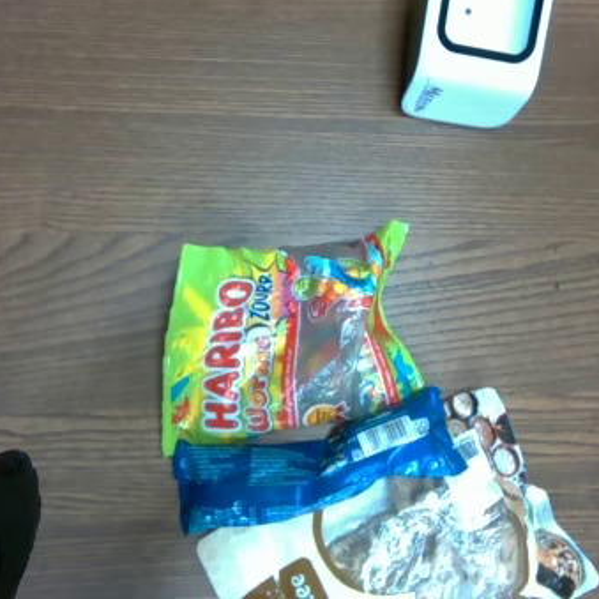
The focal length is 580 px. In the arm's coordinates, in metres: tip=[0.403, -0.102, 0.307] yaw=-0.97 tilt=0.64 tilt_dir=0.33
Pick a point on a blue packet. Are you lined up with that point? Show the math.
Blue packet: pixel (250, 485)
Spot straight below the gripper: (243, 402)
Error right in the image ≈ 0.007 m
Error up in the image ≈ -0.051 m
Image right, in the arm's axes = (cos(yaw), sin(yaw)) = (cos(-0.97), sin(-0.97)) = (0.565, -0.825)
Image up, in the arm's axes = (-sin(yaw), cos(yaw)) = (0.825, 0.565)
Move = error right · image right + error up · image up = 0.007 · (0.565, -0.825) + (-0.051) · (0.825, 0.565) = (-0.038, -0.035) m
Target = tip + move = (0.403, -0.102) + (-0.038, -0.035) = (0.365, -0.137) m
Length of the move = √((-0.038)² + (-0.035)²) = 0.052 m
Lined up (within 0.02 m)? 0.052 ≥ 0.02, so no
